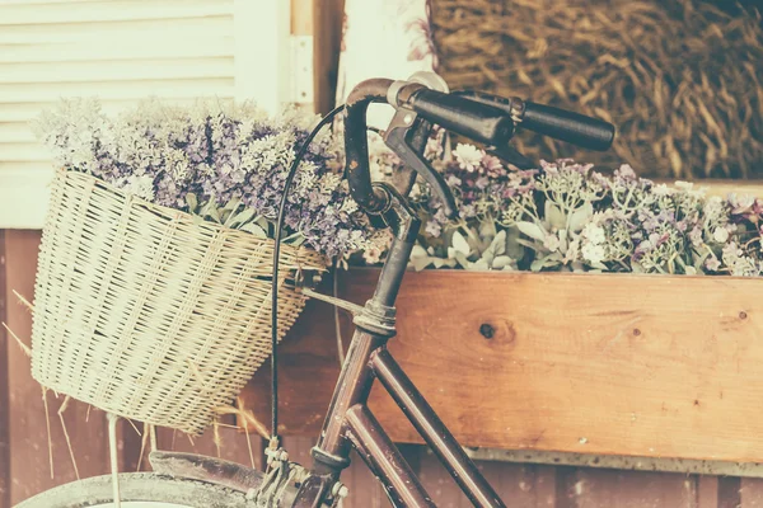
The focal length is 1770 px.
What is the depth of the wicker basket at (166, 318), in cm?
187.1
